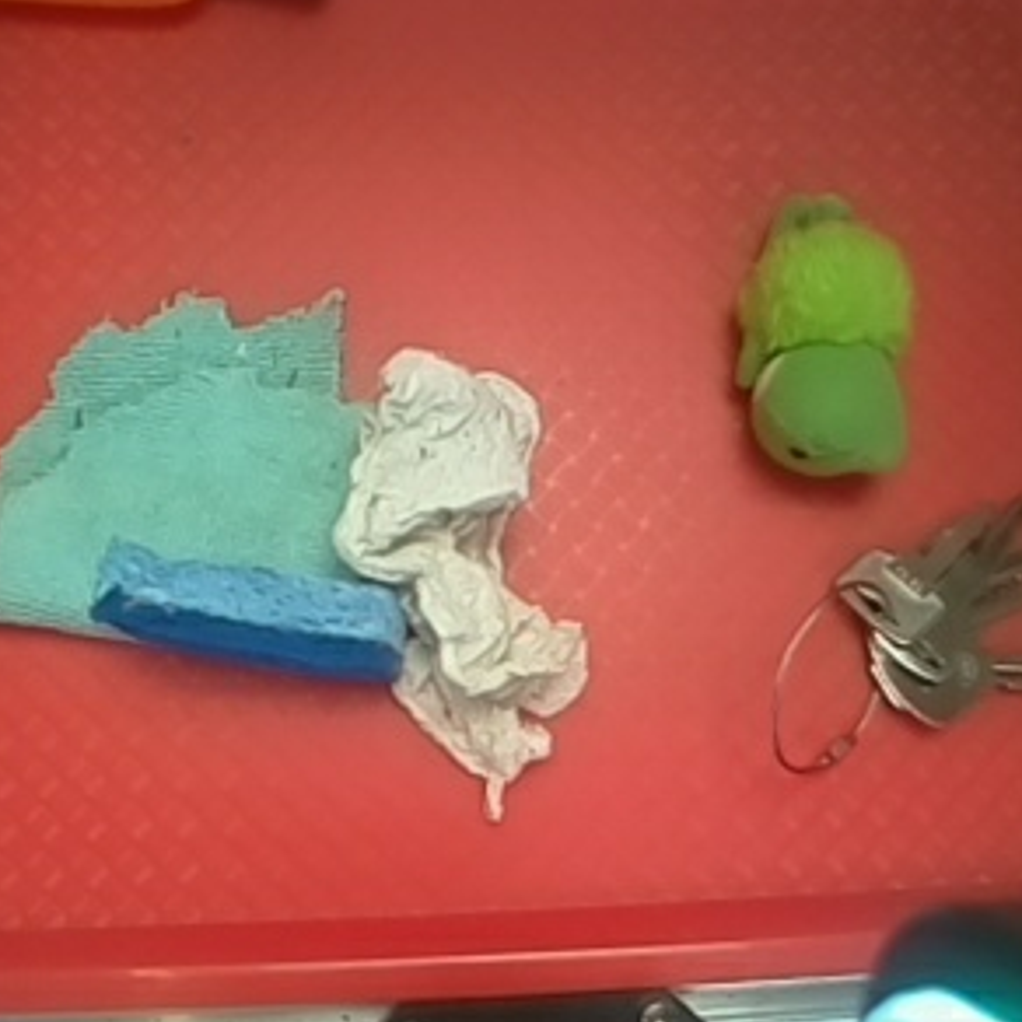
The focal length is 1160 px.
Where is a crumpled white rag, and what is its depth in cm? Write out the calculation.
Location: (453, 551)
Endpoints: (409, 348), (503, 804)
Size in the image = sqrt((503 - 409)^2 + (804 - 348)^2) = 466 px
Actual size ≈ 11.4 cm
Distance from the camera = focal length * actual size / size in the image = 1160 * 11.4 / 466 = 28.4 cm
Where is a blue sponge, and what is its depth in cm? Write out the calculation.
Location: (250, 614)
Endpoints: (99, 589), (403, 640)
Size in the image = sqrt((403 - 99)^2 + (640 - 589)^2) = 308 px
Actual size ≈ 7.0 cm
Distance from the camera = focal length * actual size / size in the image = 1160 * 7.0 / 308 = 26.4 cm
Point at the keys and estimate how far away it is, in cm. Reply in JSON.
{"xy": [946, 628], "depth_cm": 29.1}
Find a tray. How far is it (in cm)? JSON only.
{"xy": [575, 201], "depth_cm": 30.7}
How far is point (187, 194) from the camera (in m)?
0.307
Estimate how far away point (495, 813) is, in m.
0.290
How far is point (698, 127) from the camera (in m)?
0.309
